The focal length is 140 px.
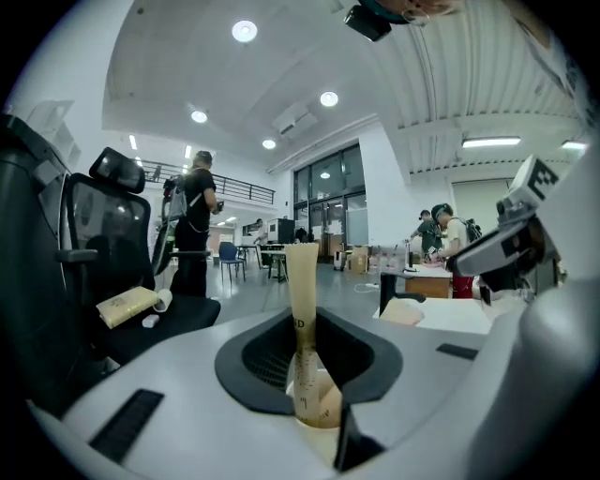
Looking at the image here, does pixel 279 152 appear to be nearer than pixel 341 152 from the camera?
No

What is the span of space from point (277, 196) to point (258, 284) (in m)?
4.93

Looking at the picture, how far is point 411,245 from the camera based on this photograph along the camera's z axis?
2942 millimetres

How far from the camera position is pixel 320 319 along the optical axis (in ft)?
0.29

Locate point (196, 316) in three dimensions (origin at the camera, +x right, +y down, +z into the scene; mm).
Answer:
(-421, 314, 455)

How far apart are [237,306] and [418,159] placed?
13.730ft

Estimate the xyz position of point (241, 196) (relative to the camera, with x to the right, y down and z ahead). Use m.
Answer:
(-2.490, -1.808, 5.596)

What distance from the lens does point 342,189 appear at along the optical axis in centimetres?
474.2

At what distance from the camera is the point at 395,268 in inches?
114.22

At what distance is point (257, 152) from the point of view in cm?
563.5

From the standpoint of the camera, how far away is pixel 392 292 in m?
0.32

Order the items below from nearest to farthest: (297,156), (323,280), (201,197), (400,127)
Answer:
(201,197) < (400,127) < (323,280) < (297,156)

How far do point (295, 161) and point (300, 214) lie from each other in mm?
2337

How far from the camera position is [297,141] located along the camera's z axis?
529.5 cm

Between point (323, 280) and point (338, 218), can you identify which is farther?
point (338, 218)

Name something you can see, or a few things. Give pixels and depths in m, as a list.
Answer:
- boxed toothbrush [302, 281]: 0.085 m

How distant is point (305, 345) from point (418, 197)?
422.4 centimetres

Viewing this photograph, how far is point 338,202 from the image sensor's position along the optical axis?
4847mm
